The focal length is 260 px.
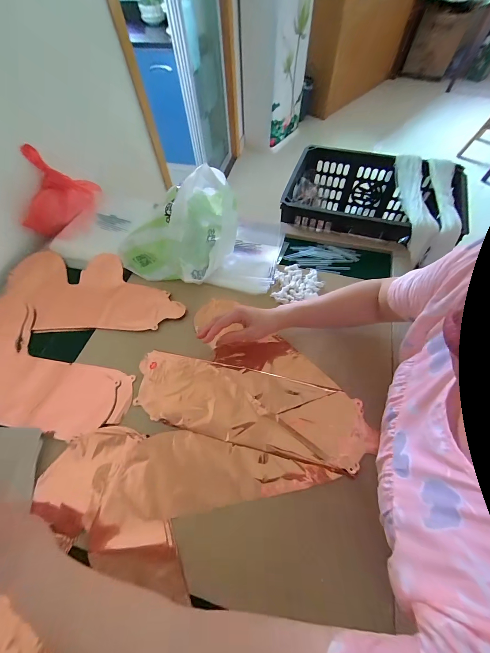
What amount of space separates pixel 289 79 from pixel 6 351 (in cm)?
258.9

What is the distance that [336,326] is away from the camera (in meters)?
0.496

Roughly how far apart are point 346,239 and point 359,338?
30.3 centimetres

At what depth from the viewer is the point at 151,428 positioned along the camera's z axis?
16.84 inches

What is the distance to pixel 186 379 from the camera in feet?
1.520

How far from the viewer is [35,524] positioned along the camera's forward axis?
14.11 inches

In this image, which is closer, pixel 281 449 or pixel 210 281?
pixel 281 449

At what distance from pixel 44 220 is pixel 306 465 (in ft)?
2.848

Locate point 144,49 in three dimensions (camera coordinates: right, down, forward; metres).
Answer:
(-0.582, -1.600, 1.472)

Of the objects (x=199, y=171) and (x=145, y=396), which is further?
(x=199, y=171)

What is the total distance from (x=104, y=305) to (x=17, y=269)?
0.264 meters

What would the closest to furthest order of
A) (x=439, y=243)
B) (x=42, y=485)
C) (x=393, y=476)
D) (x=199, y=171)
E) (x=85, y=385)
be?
(x=393, y=476) → (x=42, y=485) → (x=85, y=385) → (x=199, y=171) → (x=439, y=243)

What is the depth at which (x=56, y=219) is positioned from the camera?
706 millimetres

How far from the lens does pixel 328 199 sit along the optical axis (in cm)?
90.2

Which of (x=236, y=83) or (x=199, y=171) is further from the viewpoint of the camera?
(x=236, y=83)

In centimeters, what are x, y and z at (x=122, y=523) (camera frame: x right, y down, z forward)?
(-17.5, 28.2, 36.6)

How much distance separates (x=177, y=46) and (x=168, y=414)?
199.6 centimetres

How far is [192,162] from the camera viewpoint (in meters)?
2.032

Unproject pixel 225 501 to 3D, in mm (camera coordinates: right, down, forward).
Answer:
(-29, 262, 382)

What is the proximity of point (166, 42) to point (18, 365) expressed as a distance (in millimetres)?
1953

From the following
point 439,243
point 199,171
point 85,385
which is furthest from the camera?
point 439,243

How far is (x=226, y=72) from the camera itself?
1.665m

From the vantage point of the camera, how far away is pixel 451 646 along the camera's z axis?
135 mm
